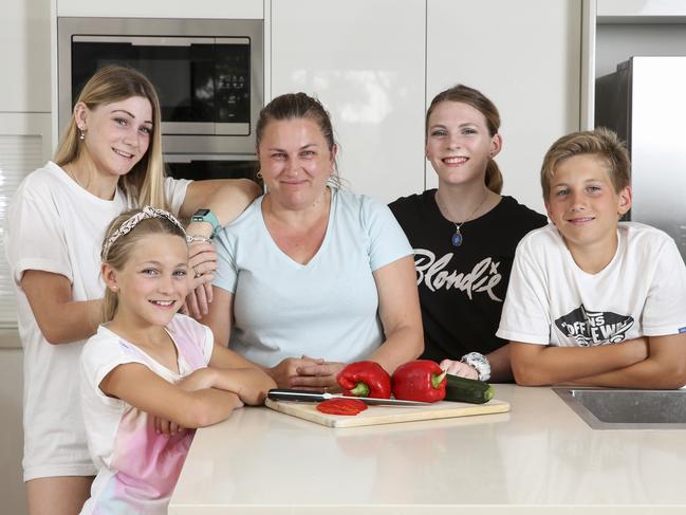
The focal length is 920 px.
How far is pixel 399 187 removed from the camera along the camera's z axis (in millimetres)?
3168

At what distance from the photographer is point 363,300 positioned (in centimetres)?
195

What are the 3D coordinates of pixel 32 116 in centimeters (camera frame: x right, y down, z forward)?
(-107, -48, 316)

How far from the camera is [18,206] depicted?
1.80 m

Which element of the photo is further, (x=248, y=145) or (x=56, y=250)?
(x=248, y=145)

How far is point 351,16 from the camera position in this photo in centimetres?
313

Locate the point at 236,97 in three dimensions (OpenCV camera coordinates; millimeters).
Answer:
(-368, -550, 3170)

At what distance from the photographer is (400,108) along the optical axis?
10.4 ft

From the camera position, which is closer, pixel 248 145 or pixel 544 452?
pixel 544 452

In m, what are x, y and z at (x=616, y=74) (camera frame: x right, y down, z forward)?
(0.99, -0.66, 3.32)

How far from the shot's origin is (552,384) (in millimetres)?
1861

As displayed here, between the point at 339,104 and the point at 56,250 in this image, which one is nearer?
the point at 56,250

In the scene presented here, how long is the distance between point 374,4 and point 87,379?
1974 mm

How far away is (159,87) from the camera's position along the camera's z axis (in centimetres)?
317

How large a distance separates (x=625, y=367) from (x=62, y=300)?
1106 mm

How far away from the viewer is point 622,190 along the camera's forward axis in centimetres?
194

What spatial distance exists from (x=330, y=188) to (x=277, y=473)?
3.31 ft

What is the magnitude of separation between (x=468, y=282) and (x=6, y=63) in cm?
187

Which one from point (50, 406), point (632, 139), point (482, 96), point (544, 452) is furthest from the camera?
point (632, 139)

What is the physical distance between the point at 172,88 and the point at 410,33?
0.84 m

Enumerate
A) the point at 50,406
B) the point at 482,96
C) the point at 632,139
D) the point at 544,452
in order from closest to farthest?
the point at 544,452 < the point at 50,406 < the point at 482,96 < the point at 632,139

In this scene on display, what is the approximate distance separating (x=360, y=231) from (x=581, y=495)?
0.99 metres

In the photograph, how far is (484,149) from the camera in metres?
2.27
